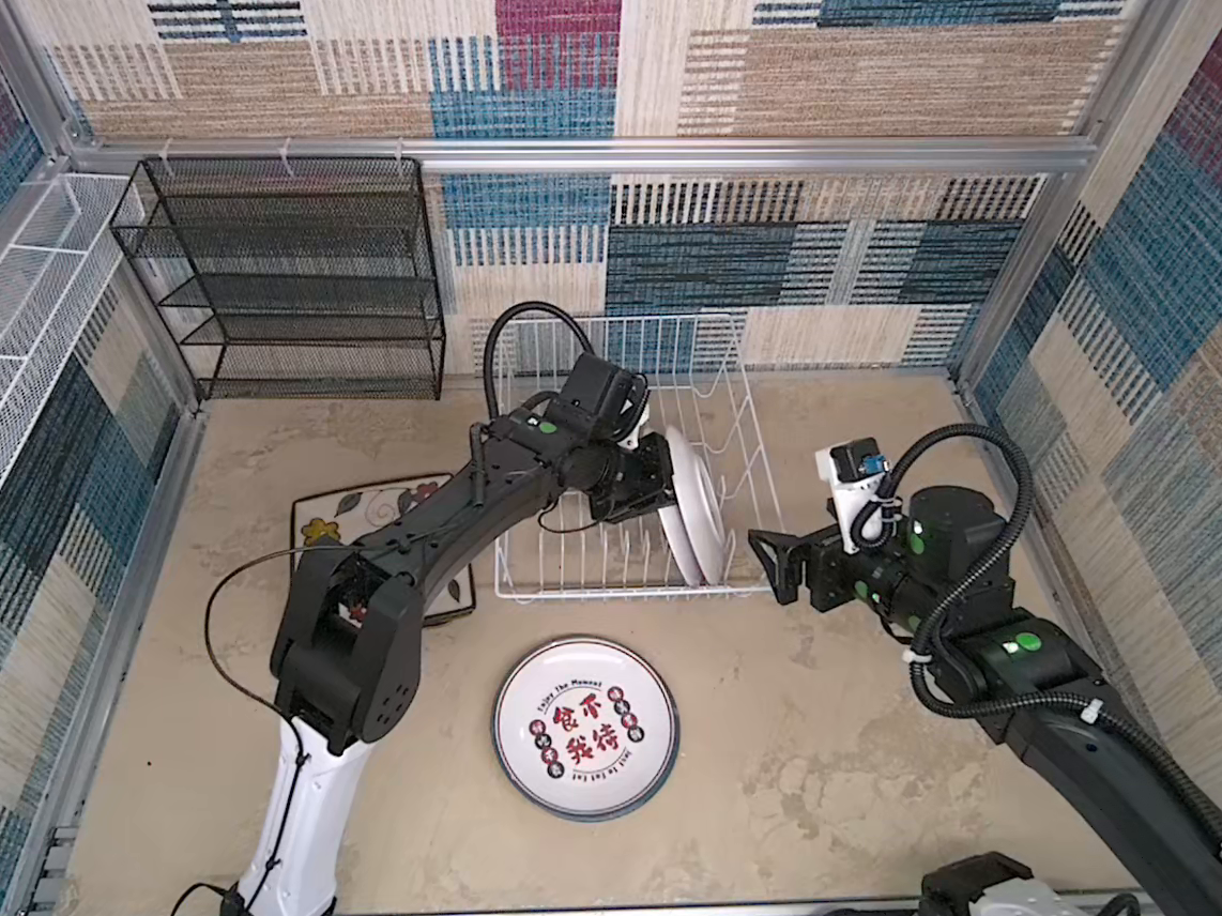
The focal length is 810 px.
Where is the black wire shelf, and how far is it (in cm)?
(274, 276), 111.2 cm
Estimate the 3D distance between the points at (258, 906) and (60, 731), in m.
0.452
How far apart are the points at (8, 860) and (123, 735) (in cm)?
15.3
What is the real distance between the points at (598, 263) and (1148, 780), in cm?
83.3
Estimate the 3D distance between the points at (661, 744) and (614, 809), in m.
0.085
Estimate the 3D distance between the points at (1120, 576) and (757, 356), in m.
0.547
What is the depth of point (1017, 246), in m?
1.083
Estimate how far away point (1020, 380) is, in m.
1.147
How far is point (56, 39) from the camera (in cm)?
86.1
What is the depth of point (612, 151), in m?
0.998
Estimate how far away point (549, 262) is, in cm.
111.2
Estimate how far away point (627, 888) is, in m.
0.801
